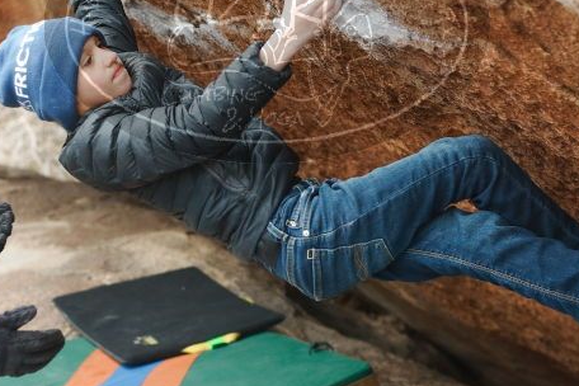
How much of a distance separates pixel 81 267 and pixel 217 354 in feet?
3.70

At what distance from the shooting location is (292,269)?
2299 mm

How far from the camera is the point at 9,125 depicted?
7.73m

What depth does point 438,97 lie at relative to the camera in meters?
2.55

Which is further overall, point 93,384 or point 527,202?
point 93,384

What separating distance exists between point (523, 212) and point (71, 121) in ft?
3.49

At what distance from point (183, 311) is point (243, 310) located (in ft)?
0.73

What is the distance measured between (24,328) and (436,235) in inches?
84.3

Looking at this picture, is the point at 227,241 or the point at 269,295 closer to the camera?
the point at 227,241

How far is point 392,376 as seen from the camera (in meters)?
3.65

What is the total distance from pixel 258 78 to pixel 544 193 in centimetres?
80

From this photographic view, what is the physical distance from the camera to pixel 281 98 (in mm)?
3154

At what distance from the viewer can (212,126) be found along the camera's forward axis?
208 cm

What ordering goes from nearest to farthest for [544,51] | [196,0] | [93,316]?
[544,51]
[196,0]
[93,316]

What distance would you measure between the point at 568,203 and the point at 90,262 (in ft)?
7.75

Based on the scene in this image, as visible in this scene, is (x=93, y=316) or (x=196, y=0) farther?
(x=93, y=316)

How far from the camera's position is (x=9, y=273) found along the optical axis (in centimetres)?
425

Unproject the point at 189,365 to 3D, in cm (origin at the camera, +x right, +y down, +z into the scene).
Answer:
(-33, 57, 333)

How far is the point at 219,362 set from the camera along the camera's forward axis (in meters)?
3.36

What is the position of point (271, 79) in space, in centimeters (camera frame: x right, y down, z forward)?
(-4, -24, 206)

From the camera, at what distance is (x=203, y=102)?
6.83 feet

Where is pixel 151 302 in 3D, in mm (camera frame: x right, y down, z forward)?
(-526, 419, 3813)

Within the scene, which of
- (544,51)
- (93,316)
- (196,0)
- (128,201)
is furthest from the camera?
(128,201)
